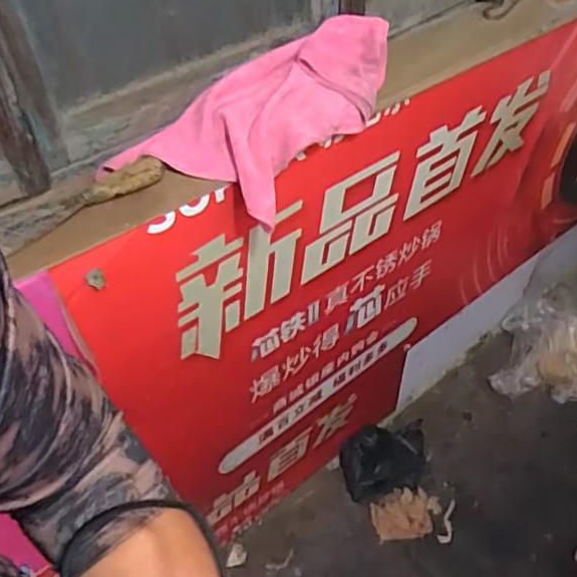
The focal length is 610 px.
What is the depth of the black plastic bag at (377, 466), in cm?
148.1
